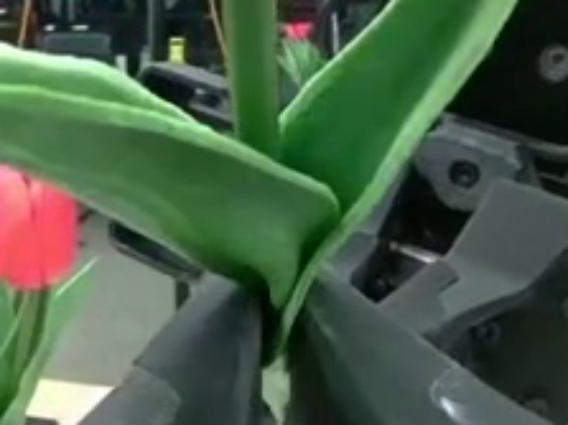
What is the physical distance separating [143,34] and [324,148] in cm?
466.8

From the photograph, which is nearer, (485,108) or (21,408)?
(485,108)

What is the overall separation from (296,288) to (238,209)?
1.1cm

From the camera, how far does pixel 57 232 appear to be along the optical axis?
0.926 feet

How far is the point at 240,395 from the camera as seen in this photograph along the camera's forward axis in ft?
0.230

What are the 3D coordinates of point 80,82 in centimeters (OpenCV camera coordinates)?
(-2.3, -1.4, 8.9)

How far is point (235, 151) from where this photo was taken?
0.090m

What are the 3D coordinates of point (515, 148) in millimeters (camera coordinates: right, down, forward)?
(52, -15, 195)

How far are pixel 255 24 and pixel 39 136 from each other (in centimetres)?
2.6

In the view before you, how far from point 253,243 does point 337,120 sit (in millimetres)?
18

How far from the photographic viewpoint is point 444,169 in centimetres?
19.0

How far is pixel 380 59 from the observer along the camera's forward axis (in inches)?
3.88

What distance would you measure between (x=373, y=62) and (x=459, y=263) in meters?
0.070

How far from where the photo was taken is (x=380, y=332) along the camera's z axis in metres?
0.084

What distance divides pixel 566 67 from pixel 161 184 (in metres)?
0.130

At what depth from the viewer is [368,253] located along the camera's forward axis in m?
0.186

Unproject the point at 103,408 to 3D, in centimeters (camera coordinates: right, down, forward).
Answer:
(-1.5, 1.6, 6.7)

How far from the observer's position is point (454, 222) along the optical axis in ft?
0.635

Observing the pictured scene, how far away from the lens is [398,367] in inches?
3.01
